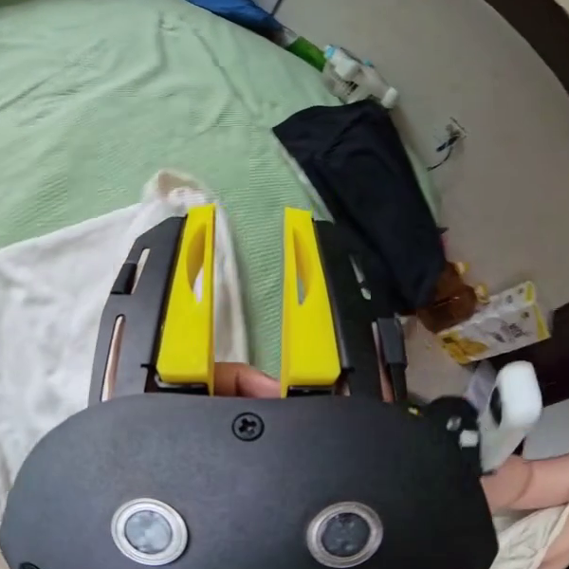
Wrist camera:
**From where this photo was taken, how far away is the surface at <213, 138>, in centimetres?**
47.9

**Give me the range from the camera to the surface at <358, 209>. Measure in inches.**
18.9

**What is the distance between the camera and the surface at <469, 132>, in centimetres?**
90.1

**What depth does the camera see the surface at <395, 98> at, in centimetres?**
76.0

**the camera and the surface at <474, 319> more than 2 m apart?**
No.

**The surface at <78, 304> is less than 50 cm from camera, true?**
Yes.

